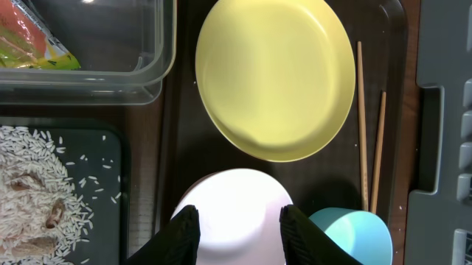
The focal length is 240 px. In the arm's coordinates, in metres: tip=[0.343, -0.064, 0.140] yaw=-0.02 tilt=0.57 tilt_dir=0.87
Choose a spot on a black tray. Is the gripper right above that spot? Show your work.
Black tray: at (81, 132)
Going straight down, the gripper lands at: (180, 164)
Gap right in the image ~ -0.082 m
Gap up in the image ~ 0.031 m
Image right, in the arm's axes = (cos(yaw), sin(yaw)) = (cos(-0.02), sin(-0.02)) = (1.000, -0.020)
Image up, in the arm's axes = (-sin(yaw), cos(yaw)) = (0.020, 1.000)
Move = gap right * image right + gap up * image up = -0.082 * (1.000, -0.020) + 0.031 * (0.020, 1.000) = (-0.081, 0.033) m
Target = tip + move = (0.343, -0.064) + (-0.081, 0.033) = (0.262, -0.031) m
Distance to move = sqrt((-0.081)**2 + 0.033**2) = 0.087 m
Lined up (within 0.02 m)? 0.087 >= 0.02, so no
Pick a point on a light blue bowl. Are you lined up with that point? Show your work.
Light blue bowl: at (355, 228)
Going straight down, the gripper lands at: (180, 164)
Gap right in the image ~ 0.210 m
Gap up in the image ~ -0.089 m
Image right, in the arm's axes = (cos(yaw), sin(yaw)) = (cos(-0.02), sin(-0.02)) = (1.000, -0.020)
Image up, in the arm's axes = (-sin(yaw), cos(yaw)) = (0.020, 1.000)
Move = gap right * image right + gap up * image up = 0.210 * (1.000, -0.020) + (-0.089) * (0.020, 1.000) = (0.208, -0.093) m
Target = tip + move = (0.343, -0.064) + (0.208, -0.093) = (0.551, -0.157) m
Distance to move = sqrt(0.208**2 + (-0.093)**2) = 0.228 m
Lined up (within 0.02 m)? 0.228 >= 0.02, so no
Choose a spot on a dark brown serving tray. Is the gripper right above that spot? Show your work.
Dark brown serving tray: at (320, 179)
Going straight down, the gripper lands at: (180, 164)
Gap right in the image ~ 0.166 m
Gap up in the image ~ -0.026 m
Image right, in the arm's axes = (cos(yaw), sin(yaw)) = (cos(-0.02), sin(-0.02)) = (1.000, -0.020)
Image up, in the arm's axes = (-sin(yaw), cos(yaw)) = (0.020, 1.000)
Move = gap right * image right + gap up * image up = 0.166 * (1.000, -0.020) + (-0.026) * (0.020, 1.000) = (0.165, -0.029) m
Target = tip + move = (0.343, -0.064) + (0.165, -0.029) = (0.508, -0.093) m
Distance to move = sqrt(0.165**2 + (-0.029)**2) = 0.168 m
Lined up (within 0.02 m)? 0.168 >= 0.02, so no
